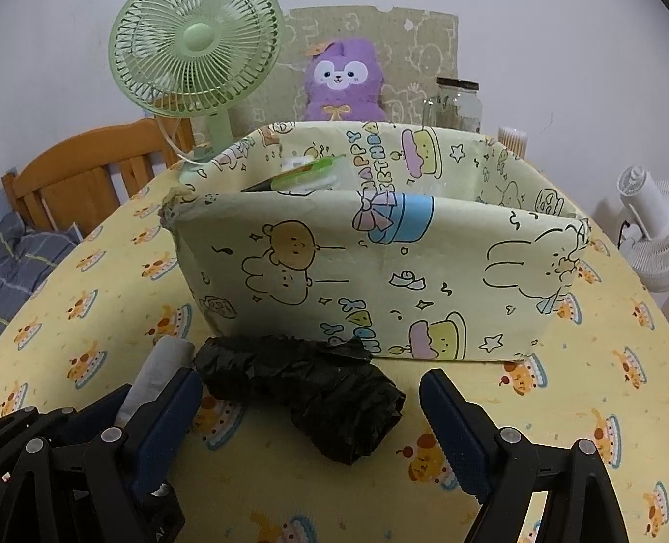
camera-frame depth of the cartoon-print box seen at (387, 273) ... 12.5 cm
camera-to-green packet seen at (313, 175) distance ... 11.9 cm
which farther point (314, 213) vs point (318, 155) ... point (318, 155)
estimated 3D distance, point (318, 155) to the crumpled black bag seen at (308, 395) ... 19.3 cm
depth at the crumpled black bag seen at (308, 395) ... 11.8 cm
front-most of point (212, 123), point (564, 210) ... point (564, 210)
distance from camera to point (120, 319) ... 19.4 cm
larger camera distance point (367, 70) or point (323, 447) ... point (367, 70)
